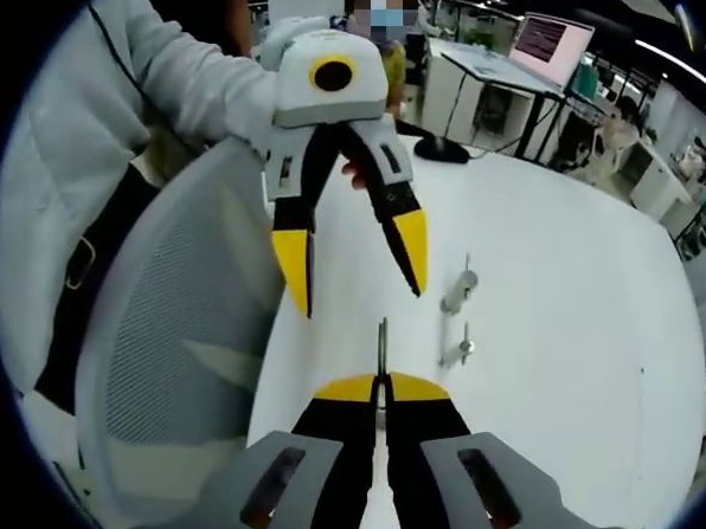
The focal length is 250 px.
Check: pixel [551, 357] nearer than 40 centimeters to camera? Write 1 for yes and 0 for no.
1

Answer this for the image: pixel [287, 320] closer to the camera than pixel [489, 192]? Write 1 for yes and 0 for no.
1

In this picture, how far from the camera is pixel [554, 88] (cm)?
Around 33.7 centimeters.

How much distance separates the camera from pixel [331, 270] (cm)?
Around 30.4 centimeters.

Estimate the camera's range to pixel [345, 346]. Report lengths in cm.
Around 25.3 centimeters.

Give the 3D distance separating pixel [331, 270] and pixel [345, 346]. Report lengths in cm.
Around 9.5 centimeters.

